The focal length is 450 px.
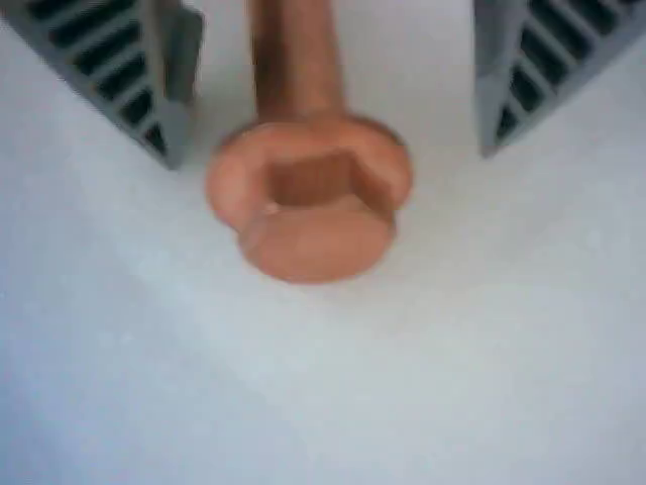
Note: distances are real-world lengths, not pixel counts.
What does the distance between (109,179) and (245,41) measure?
0.171 feet

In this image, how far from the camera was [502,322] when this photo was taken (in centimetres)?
13.7

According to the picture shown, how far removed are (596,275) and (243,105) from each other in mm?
106

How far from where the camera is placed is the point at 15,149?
0.396 feet

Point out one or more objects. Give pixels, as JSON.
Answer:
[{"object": "smooth copper-coloured bolt", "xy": [309, 203]}]

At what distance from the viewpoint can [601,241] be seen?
12.4 cm

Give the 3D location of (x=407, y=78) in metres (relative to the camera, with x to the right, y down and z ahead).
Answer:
(0.020, -0.038, 0.107)

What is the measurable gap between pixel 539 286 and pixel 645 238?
1.15 inches

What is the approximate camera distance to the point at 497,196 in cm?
11.9

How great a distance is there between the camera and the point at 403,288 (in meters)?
0.133

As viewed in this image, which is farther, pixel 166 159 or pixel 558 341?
pixel 558 341

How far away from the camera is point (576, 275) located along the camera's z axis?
0.129m

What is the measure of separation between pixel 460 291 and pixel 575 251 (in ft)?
0.106

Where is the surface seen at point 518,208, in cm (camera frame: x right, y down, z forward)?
(5.1, -0.9, 12.0)

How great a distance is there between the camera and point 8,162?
0.122 m

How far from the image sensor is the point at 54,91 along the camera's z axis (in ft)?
0.372
